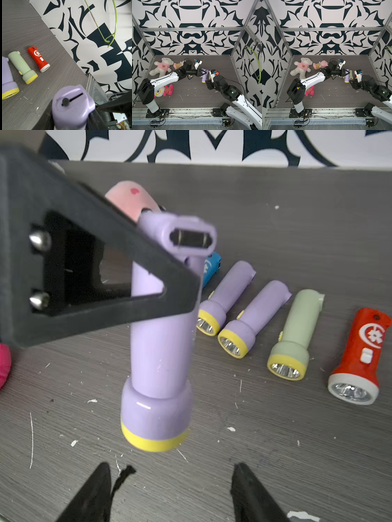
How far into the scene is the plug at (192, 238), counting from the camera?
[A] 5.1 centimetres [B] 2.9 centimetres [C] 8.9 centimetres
C
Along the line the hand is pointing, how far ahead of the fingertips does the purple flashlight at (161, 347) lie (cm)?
2.4 centimetres
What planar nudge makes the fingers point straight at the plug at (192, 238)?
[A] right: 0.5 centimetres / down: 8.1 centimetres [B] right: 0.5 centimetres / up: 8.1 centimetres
B
